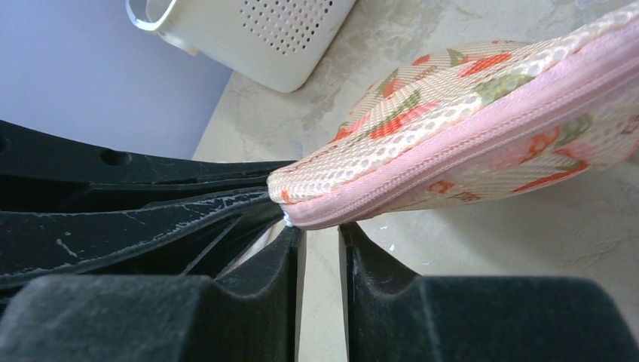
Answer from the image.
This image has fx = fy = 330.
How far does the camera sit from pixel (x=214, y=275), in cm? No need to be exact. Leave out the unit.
15
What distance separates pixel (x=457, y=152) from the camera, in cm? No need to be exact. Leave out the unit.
9
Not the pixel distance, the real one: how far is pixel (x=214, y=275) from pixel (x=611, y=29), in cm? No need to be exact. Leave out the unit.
16
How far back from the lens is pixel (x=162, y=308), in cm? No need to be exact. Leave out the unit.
3
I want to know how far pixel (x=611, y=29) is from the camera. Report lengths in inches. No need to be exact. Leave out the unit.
3
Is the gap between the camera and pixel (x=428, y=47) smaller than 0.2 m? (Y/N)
N
